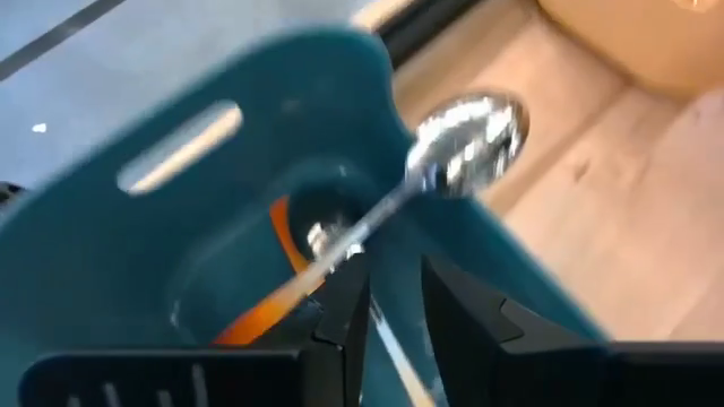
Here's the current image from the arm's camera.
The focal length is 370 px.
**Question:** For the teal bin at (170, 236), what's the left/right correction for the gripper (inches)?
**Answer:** 4 in to the left

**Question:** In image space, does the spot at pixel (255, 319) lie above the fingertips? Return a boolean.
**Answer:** false

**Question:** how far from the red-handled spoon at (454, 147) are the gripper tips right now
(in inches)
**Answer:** 2 in

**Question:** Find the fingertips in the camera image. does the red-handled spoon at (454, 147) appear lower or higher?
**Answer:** higher

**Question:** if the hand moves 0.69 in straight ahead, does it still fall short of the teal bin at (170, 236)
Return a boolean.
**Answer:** true

